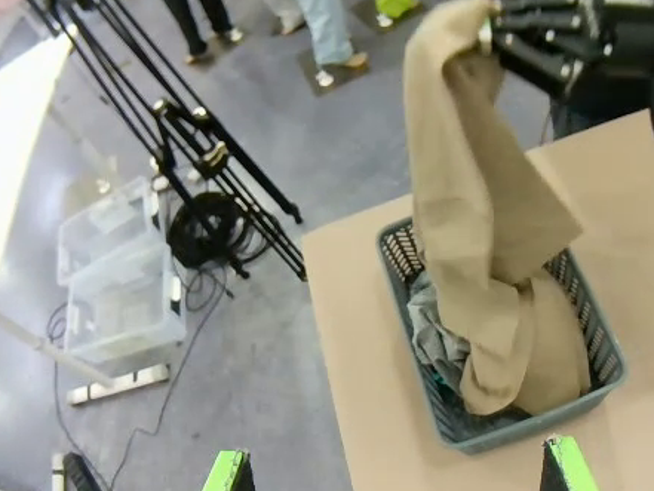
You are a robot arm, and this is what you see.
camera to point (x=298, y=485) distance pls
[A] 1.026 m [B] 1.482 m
[B]
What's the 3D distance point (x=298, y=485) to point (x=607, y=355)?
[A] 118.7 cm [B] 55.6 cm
[A]
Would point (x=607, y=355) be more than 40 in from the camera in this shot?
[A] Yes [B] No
[B]
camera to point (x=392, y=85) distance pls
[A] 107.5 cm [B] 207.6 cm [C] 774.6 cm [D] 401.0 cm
[B]
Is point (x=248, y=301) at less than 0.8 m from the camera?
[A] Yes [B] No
[B]
